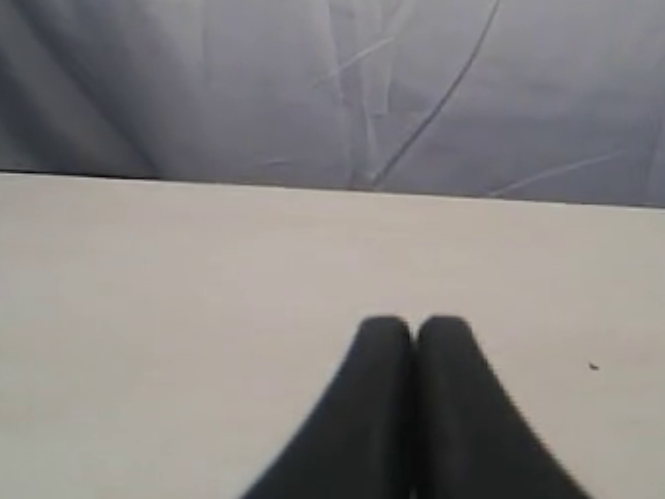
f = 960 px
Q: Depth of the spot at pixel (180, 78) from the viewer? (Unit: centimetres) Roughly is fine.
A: Its depth is about 84 cm.
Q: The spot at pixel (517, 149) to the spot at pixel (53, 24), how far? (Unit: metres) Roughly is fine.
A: Looks like 0.43 m.
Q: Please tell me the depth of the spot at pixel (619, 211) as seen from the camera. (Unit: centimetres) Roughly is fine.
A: I'd estimate 72 cm.
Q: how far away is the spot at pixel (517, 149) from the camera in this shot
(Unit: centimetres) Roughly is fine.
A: Roughly 86 cm.
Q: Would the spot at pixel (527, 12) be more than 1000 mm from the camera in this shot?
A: No
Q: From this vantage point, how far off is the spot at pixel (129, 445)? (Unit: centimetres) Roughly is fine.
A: Roughly 48 cm.
